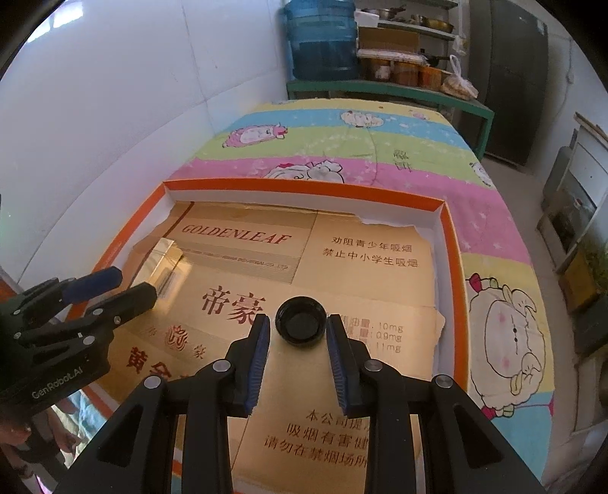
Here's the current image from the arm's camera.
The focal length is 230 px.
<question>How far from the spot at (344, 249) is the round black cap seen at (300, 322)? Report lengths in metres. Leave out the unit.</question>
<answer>0.072</answer>
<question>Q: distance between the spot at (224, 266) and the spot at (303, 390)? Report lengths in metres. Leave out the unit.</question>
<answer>0.112</answer>
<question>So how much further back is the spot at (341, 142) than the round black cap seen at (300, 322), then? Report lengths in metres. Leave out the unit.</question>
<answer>0.179</answer>
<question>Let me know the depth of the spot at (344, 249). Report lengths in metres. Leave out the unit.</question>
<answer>0.182</answer>
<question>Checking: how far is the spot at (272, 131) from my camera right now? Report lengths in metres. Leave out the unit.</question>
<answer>0.376</answer>
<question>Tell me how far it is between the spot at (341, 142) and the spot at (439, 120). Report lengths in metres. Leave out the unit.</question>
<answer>0.310</answer>
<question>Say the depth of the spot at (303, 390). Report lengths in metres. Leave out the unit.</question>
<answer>0.121</answer>
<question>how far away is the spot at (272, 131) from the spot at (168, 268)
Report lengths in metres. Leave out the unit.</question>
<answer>0.316</answer>
